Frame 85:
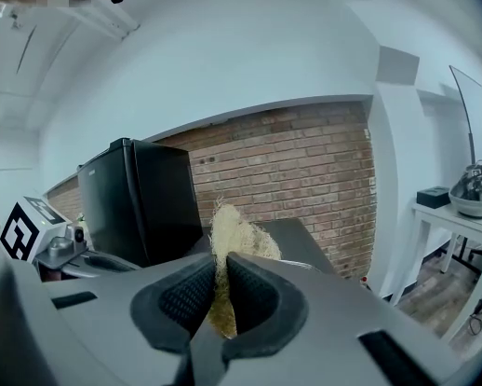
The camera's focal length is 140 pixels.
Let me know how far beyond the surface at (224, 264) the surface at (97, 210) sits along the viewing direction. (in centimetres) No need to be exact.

26

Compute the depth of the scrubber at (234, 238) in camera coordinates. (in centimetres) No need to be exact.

11

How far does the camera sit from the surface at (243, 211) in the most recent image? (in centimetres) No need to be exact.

90

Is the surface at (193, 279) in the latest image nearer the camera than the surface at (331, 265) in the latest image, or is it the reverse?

surface at (193, 279) in the latest image

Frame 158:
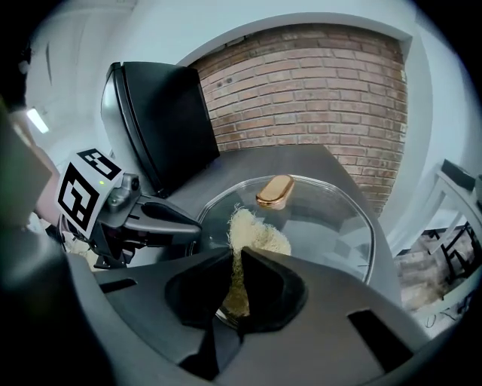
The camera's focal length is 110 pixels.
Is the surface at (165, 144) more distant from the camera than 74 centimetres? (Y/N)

N.

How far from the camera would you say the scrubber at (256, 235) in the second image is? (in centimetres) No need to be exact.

11

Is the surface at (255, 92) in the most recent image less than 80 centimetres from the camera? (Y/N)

Y.

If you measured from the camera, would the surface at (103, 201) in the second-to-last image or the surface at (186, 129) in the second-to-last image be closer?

surface at (103, 201) in the second-to-last image

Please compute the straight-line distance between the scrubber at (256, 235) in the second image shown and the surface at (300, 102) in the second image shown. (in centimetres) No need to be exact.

69

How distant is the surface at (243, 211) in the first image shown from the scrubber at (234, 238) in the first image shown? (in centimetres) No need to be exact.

79

